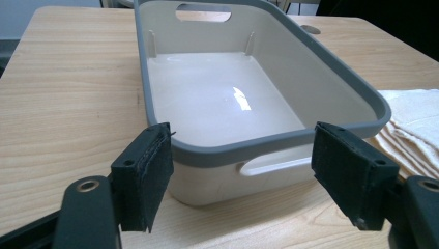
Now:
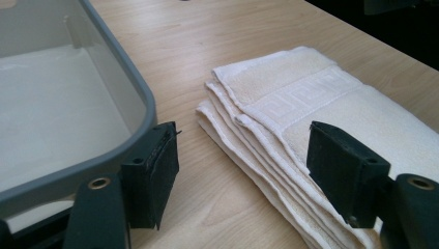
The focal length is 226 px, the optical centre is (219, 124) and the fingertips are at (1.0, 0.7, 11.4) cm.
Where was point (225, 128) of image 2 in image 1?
[381, 137]
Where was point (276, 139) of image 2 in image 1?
[437, 153]
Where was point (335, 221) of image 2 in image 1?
out of view
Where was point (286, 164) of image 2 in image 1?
out of view
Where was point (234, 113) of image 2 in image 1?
[391, 127]
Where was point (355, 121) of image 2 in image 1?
out of view
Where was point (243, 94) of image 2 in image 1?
[398, 115]
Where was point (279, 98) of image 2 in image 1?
[428, 124]
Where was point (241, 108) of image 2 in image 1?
[397, 125]
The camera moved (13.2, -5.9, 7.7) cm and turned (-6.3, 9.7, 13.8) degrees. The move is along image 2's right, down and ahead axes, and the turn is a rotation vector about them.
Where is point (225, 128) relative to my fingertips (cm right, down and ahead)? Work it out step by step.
Match in image 1: (381, 137)
Lens distortion: small
With the camera's turn undone = (381, 137) rotated by (6.3, -9.7, -13.8) degrees = (326, 81)
Parallax in x = 326 - 225 = 101 px
Pixels from centre = 326 - 219 = 107 px
Depth = (focal length * move right - pixels from centre * move ahead) / parallax = (226 * 13.2 - 107 * 7.7) / 101 = (2983.2 - 823.9) / 101 = 2159.3 / 101 = 21.4 cm
Right of the camera = (x - centre x) * depth / focal length = (225 - 219) * 21.4 / 226 = 0.6 cm
Down from the camera = (y - centre y) * depth / focal length = (128 - 124) * 21.4 / 226 = 0.4 cm
Offset = (right, down, depth) - fingertips = (0.6, 0.4, 21.4) - (1.0, 0.7, 11.4) = (-0.4, -0.3, 10.0) cm
Between the fingers? no
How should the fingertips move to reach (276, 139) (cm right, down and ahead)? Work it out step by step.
Match in image 1: (437, 153)
Lens distortion: small
With the camera's turn undone = (437, 153) rotated by (6.3, -9.7, -13.8) degrees = (372, 84)
Parallax in x = 372 - 276 = 96 px
Pixels from centre = 372 - 219 = 153 px
Depth = (focal length * move right - pixels from centre * move ahead) / parallax = (226 * 13.2 - 153 * 7.7) / 96 = (2983.2 - 1178.1) / 96 = 1805.1 / 96 = 18.8 cm
Right of the camera = (x - centre x) * depth / focal length = (276 - 219) * 18.8 / 226 = 4.7 cm
Down from the camera = (y - centre y) * depth / focal length = (139 - 124) * 18.8 / 226 = 1.2 cm
Offset = (right, down, depth) - fingertips = (4.7, 1.2, 18.8) - (1.0, 0.7, 11.4) = (3.7, 0.5, 7.4) cm
Between the fingers? no
